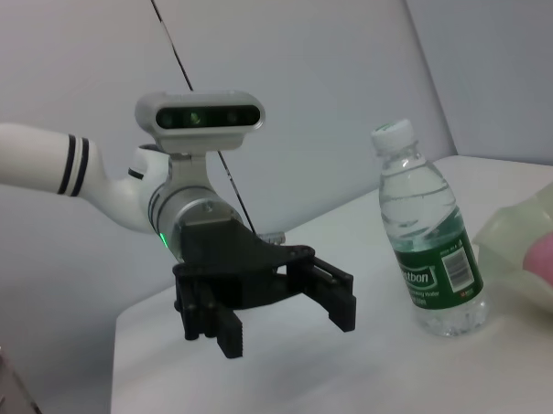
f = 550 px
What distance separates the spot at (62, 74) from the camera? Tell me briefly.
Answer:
In this image, the depth of the spot at (62, 74) is roughly 29.9in.
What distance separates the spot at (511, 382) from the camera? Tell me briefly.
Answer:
In this image, the depth of the spot at (511, 382) is roughly 14.8in.
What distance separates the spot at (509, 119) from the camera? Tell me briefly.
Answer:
In this image, the depth of the spot at (509, 119) is roughly 29.8in.
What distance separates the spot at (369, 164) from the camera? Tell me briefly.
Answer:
In this image, the depth of the spot at (369, 164) is roughly 35.6in.
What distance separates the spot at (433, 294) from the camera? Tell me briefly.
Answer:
In this image, the depth of the spot at (433, 294) is roughly 17.2in.
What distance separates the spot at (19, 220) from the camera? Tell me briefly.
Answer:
In this image, the depth of the spot at (19, 220) is roughly 30.4in.
